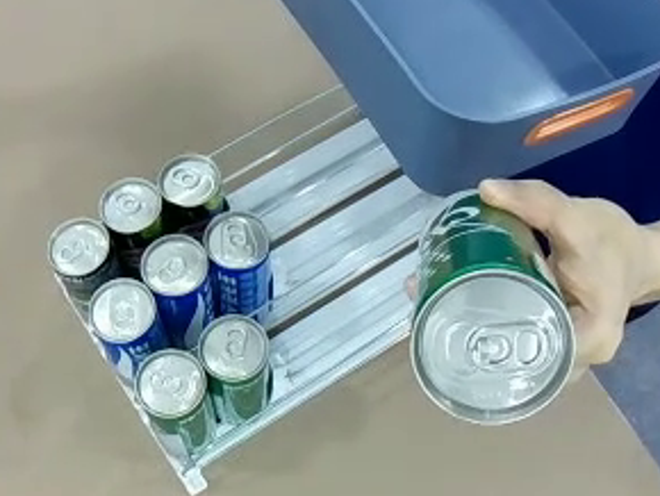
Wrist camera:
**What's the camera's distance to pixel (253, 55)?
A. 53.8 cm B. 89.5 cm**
B

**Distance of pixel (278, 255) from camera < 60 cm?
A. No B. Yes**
A

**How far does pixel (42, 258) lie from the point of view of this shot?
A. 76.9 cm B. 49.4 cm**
A

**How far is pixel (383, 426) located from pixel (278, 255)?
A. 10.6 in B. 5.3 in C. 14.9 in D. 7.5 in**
D

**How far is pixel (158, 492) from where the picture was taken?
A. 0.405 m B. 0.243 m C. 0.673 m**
C

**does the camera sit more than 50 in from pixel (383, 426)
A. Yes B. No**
B

